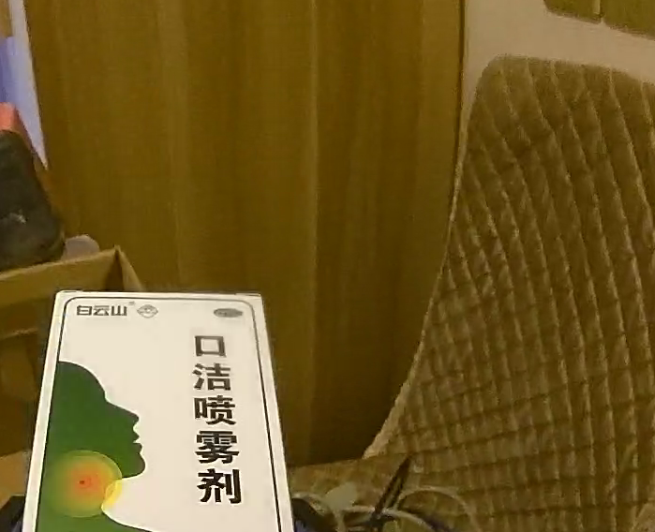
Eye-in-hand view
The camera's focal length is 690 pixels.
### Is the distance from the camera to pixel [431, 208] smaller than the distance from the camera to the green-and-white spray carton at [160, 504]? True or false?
false

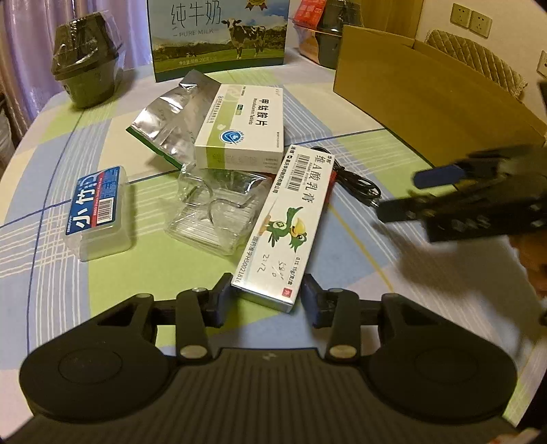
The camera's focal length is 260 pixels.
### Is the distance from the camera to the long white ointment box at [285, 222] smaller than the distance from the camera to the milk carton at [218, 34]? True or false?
true

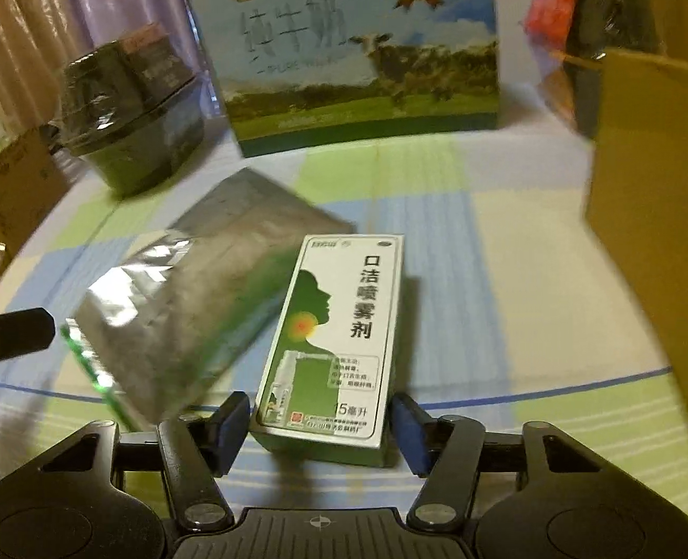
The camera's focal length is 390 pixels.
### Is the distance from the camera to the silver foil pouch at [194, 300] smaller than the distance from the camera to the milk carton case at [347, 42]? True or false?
true

